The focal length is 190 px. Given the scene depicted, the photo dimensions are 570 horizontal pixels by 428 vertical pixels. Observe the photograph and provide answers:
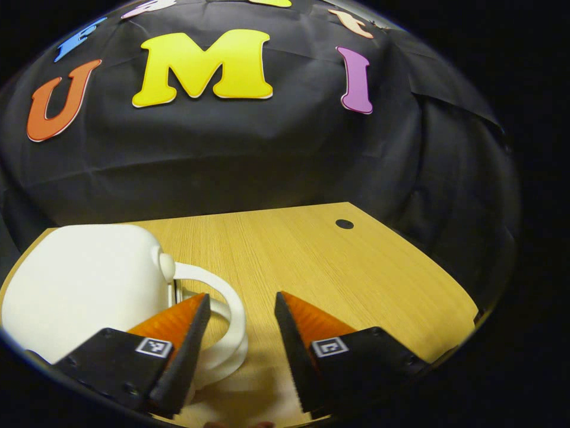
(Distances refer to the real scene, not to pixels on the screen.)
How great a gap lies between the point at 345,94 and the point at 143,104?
55.0cm

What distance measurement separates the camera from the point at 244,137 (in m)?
0.408

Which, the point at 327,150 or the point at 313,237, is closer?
the point at 313,237

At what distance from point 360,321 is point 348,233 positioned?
269mm

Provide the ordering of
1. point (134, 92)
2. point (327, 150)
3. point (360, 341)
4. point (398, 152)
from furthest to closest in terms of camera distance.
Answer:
point (398, 152) → point (327, 150) → point (134, 92) → point (360, 341)

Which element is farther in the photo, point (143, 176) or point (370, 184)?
point (370, 184)

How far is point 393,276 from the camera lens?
1.126 feet

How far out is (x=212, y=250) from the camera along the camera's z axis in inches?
13.91

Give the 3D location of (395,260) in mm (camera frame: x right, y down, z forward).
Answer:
(277, 123, 390)

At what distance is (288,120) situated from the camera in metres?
0.428

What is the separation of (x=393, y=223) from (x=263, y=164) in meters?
0.658

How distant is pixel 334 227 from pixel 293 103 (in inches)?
15.05

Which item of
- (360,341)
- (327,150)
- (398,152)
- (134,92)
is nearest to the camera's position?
(360,341)

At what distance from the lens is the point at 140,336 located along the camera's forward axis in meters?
0.052

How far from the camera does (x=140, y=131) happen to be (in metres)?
0.295

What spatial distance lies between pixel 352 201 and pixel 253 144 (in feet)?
1.383

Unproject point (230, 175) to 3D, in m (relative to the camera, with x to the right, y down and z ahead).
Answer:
(-0.133, -0.111, 0.446)

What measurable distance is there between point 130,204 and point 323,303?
0.504m

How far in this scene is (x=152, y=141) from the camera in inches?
12.65

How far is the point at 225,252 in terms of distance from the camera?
35.4cm

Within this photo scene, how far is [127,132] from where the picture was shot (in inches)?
10.96

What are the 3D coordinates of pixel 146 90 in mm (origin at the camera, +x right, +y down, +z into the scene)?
(-292, -332, 249)

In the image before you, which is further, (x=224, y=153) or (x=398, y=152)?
(x=398, y=152)
